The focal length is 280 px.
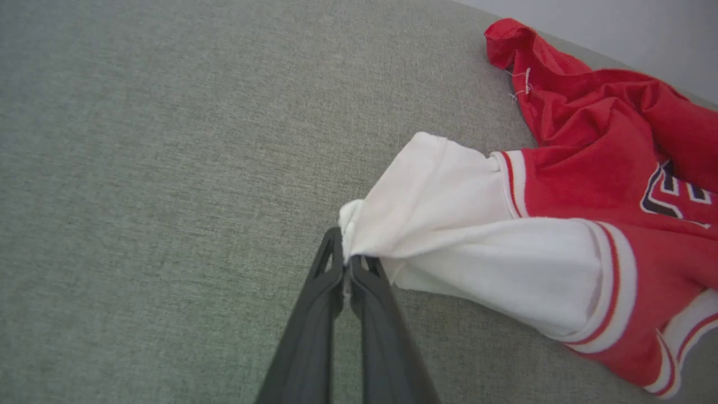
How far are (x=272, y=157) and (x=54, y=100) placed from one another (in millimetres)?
122

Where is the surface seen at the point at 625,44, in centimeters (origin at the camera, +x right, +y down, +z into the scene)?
(46.0, -25.9, 44.7)

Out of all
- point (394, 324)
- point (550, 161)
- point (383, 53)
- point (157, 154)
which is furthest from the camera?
point (383, 53)

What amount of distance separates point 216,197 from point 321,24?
15.6 centimetres

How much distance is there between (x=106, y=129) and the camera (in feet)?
0.446

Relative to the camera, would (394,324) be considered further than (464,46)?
No

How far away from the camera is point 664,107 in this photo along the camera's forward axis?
159mm

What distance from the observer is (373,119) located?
0.551 feet

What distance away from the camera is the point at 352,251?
0.088m

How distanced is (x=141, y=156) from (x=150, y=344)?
8.5 cm

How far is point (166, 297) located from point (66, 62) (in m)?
0.155

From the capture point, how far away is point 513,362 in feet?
0.424

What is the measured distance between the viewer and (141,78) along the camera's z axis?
6.03 inches

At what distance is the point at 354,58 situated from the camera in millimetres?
193

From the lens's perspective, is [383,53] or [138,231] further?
[383,53]

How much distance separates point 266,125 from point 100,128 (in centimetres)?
8.2

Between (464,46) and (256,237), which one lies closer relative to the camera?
(256,237)

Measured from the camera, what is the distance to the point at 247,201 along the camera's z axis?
133mm

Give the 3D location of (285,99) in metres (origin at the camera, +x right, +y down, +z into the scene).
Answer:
(-0.042, -0.056, 0.163)

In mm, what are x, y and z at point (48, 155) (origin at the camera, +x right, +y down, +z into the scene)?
(-148, -19, 125)

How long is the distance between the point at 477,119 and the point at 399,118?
57mm

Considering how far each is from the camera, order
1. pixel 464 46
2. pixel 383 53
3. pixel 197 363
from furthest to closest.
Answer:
pixel 464 46
pixel 383 53
pixel 197 363

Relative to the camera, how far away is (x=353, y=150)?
155 millimetres
